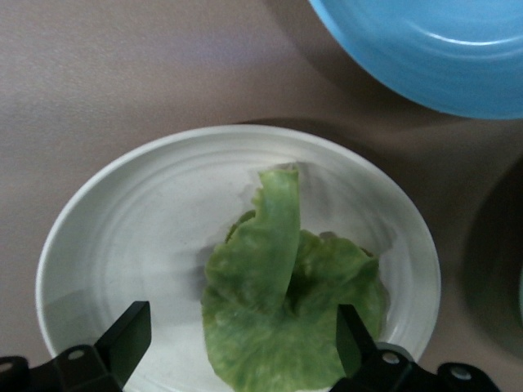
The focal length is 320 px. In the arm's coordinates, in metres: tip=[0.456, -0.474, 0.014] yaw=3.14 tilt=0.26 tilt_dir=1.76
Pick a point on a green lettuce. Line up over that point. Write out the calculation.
Green lettuce: at (279, 278)
Where the gripper would land: (244, 319)
Gap right in the picture ≈ 0.018 m
Gap up in the picture ≈ 0.029 m
Picture right, in the arm's axes = (cos(yaw), sin(yaw)) = (cos(3.14), sin(3.14)) = (-1.000, 0.002)
Picture up, in the arm's axes = (-sin(yaw), cos(yaw)) = (-0.002, -1.000)
Move = gap right * picture right + gap up * picture up = 0.018 * (-1.000, 0.002) + 0.029 * (-0.002, -1.000) = (-0.018, -0.029) m
New position = tip + move = (0.456, -0.474) + (-0.018, -0.029) = (0.438, -0.503) m
Length of the move = sqrt((-0.018)^2 + (-0.029)^2) = 0.034 m
Already lined up (within 0.02 m)? 0.034 >= 0.02, so no
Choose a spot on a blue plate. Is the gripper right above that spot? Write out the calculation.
Blue plate: at (449, 55)
Where the gripper would land: (244, 319)
Gap right in the picture ≈ 0.089 m
Gap up in the picture ≈ 0.125 m
Picture right, in the arm's axes = (cos(yaw), sin(yaw)) = (cos(3.14), sin(3.14)) = (-1.000, 0.002)
Picture up, in the arm's axes = (-sin(yaw), cos(yaw)) = (-0.002, -1.000)
Move = gap right * picture right + gap up * picture up = 0.089 * (-1.000, 0.002) + 0.125 * (-0.002, -1.000) = (-0.089, -0.125) m
New position = tip + move = (0.456, -0.474) + (-0.089, -0.125) = (0.367, -0.599) m
Length of the move = sqrt((-0.089)^2 + (-0.125)^2) = 0.153 m
Lined up (within 0.02 m)? 0.153 >= 0.02, so no
